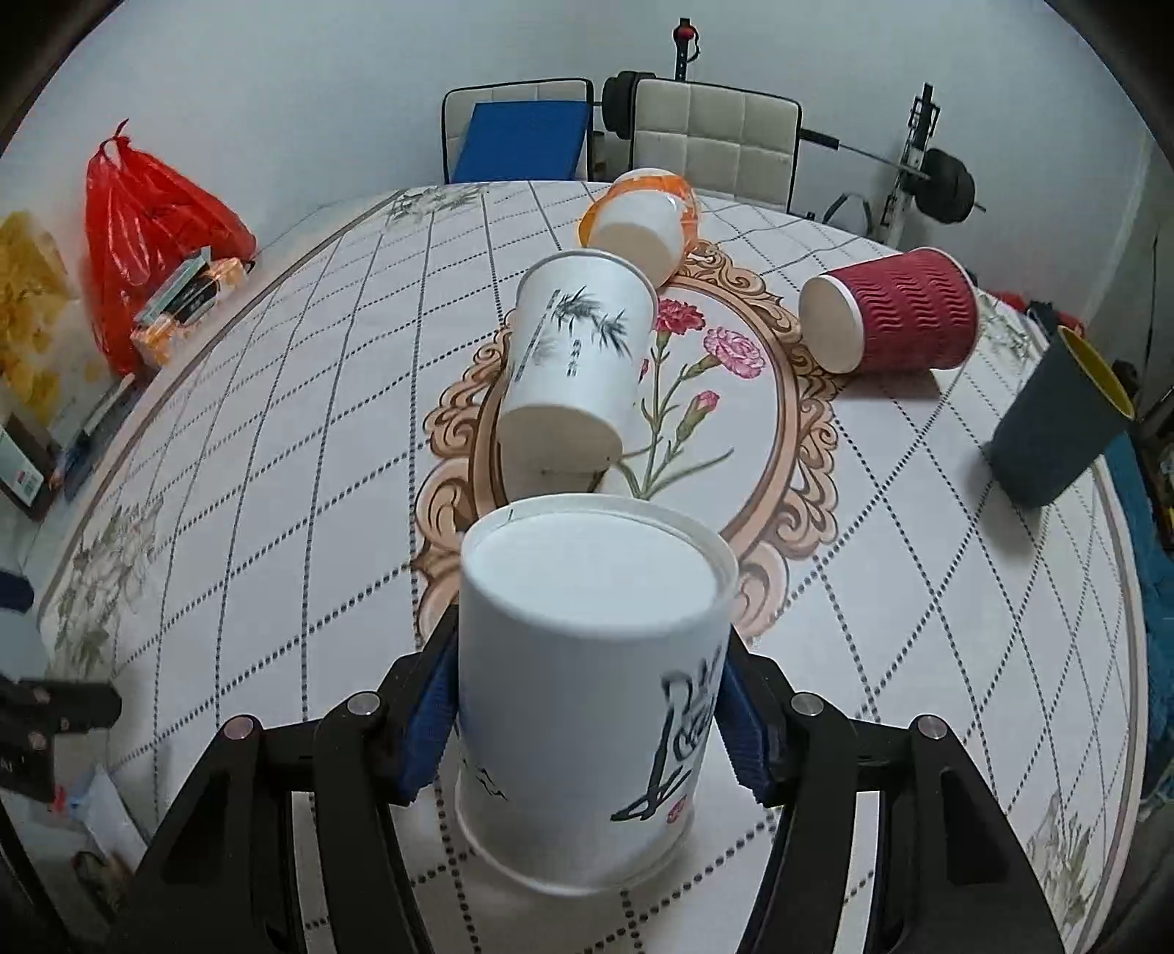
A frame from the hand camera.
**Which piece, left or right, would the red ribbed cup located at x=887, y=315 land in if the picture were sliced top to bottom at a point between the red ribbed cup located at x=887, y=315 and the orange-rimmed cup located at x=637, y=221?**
right

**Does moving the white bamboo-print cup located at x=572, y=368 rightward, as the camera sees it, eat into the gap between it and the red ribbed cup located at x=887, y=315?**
yes

